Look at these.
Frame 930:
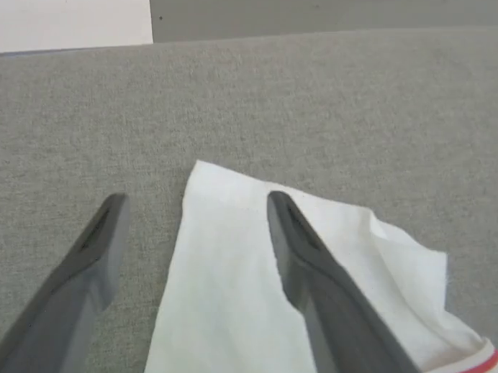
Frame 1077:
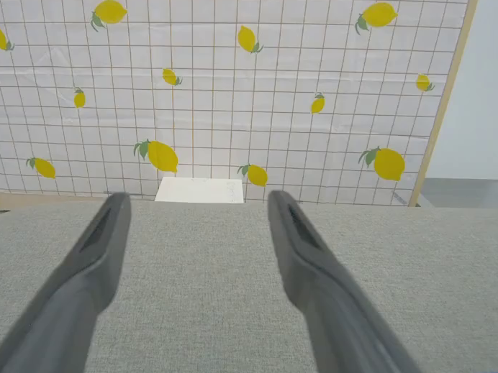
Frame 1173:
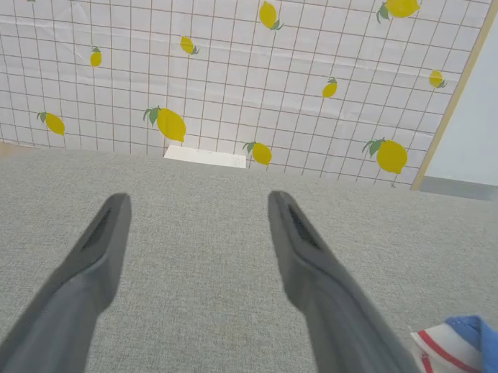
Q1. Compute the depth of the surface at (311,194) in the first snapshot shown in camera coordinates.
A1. ~0.180 m

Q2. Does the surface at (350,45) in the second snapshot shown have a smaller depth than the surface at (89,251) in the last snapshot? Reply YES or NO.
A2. NO

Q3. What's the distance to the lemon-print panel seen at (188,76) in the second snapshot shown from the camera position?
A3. ~0.826 m

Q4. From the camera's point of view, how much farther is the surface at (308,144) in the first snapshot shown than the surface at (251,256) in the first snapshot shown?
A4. ~0.031 m

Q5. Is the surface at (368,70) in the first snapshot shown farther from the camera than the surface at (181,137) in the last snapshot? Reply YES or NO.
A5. NO

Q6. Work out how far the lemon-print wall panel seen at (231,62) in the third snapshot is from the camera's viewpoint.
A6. ~0.859 m

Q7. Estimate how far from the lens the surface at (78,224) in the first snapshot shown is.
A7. ~0.151 m

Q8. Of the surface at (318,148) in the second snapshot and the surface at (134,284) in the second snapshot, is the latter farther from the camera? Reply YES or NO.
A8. NO

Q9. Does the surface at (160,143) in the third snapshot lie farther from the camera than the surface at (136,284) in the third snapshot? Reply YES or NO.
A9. YES

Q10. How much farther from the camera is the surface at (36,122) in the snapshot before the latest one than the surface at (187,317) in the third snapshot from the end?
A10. 0.694 m

